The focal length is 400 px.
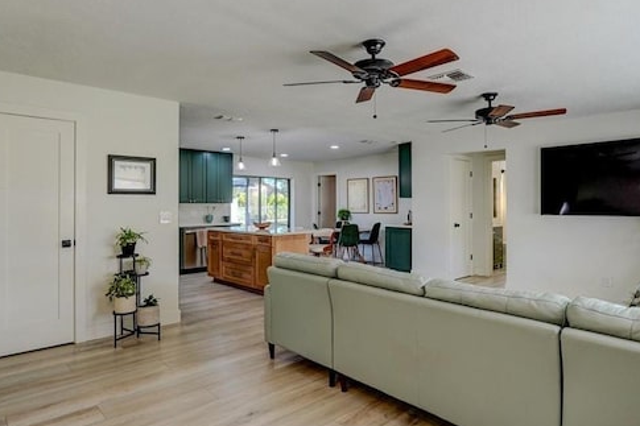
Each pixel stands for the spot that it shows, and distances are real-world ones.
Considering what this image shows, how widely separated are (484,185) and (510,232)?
5.10 feet

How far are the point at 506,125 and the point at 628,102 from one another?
1418 mm

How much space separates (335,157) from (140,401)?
766cm

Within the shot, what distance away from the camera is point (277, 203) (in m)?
10.2

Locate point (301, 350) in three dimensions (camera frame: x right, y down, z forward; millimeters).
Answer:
(-138, 1037, 3111)

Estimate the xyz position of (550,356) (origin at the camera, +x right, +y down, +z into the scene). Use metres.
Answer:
(1.03, 0.64, 1.81)

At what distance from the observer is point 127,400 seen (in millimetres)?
2721

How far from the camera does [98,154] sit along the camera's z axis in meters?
3.91

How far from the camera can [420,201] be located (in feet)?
22.3

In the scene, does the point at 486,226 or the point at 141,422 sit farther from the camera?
the point at 486,226

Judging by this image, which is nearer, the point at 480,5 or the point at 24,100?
the point at 480,5

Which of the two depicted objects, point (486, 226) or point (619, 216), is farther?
point (486, 226)

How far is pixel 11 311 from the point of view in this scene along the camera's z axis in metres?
3.50

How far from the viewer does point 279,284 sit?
330 centimetres

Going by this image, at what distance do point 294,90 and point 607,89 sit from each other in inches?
119

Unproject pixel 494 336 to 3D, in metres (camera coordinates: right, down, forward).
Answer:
(0.85, 0.60, 1.99)

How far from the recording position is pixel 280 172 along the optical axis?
999 cm

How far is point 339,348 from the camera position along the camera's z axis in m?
2.80

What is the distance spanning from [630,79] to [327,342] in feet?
11.5

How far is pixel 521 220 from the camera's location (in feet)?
18.4

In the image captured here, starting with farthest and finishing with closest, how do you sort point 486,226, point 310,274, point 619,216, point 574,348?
point 486,226 → point 619,216 → point 310,274 → point 574,348

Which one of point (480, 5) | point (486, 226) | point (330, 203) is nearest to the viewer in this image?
point (480, 5)

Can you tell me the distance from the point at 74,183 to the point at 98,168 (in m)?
0.26
